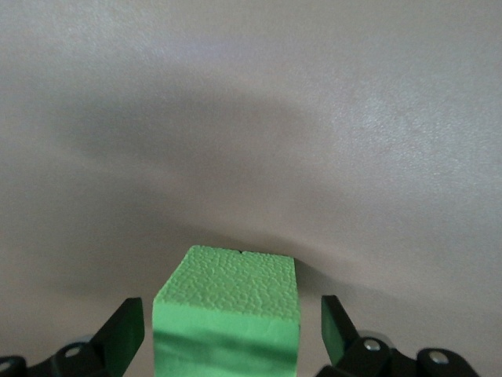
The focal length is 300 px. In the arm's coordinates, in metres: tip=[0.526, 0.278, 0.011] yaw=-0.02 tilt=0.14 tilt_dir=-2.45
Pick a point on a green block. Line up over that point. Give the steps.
Green block: at (227, 306)
Going straight down, the gripper lands at: (232, 300)
Error right in the image ≈ 0.005 m
Error up in the image ≈ 0.020 m
Image right, in the arm's axes = (cos(yaw), sin(yaw)) = (cos(-0.02), sin(-0.02)) = (1.000, -0.020)
Image up, in the arm's axes = (-sin(yaw), cos(yaw)) = (0.020, 1.000)
Move = error right * image right + error up * image up = 0.005 * (1.000, -0.020) + 0.020 * (0.020, 1.000) = (0.005, 0.020) m
Target = tip + move = (0.526, 0.278) + (0.005, 0.020) = (0.531, 0.298) m
Distance to move = sqrt(0.005^2 + 0.020^2) = 0.021 m
Lined up to begin with (within 0.02 m)? 0.021 >= 0.02, so no
